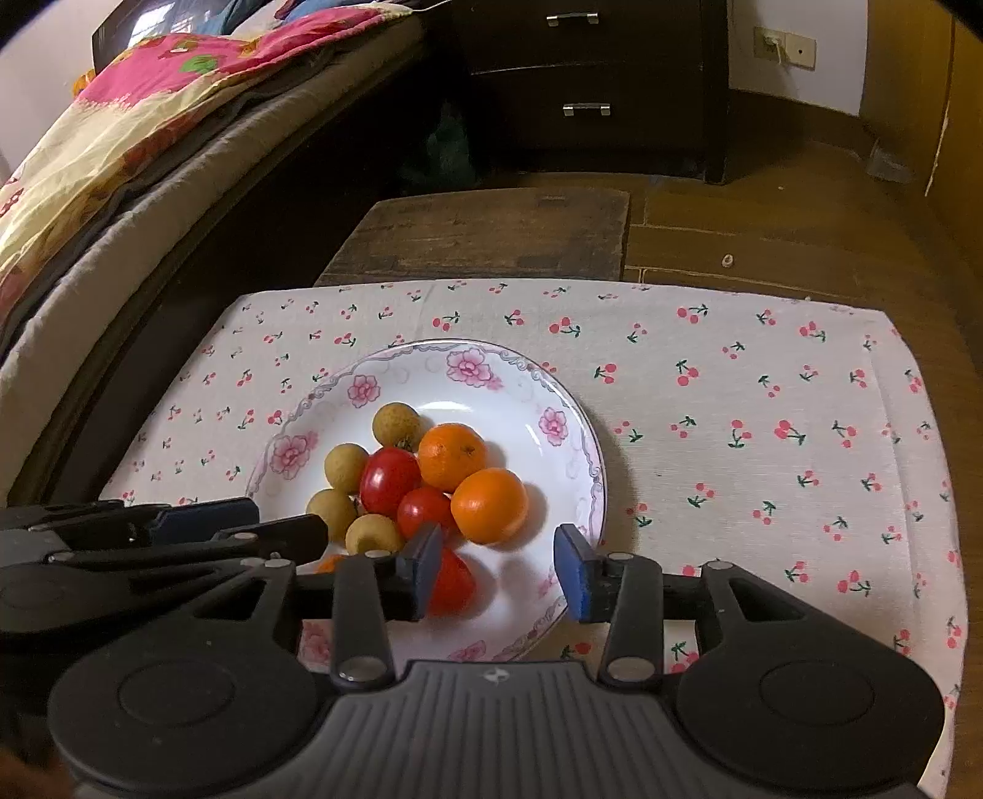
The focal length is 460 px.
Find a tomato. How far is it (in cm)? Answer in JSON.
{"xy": [391, 476], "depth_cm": 22.2}
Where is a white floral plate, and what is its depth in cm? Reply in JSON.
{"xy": [537, 431], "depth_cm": 23.5}
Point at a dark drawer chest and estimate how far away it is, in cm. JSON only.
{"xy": [575, 84], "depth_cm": 70.0}
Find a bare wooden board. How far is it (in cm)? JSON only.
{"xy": [544, 231], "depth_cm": 37.2}
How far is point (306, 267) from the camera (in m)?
0.536
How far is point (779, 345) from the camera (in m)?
0.241
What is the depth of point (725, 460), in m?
0.217
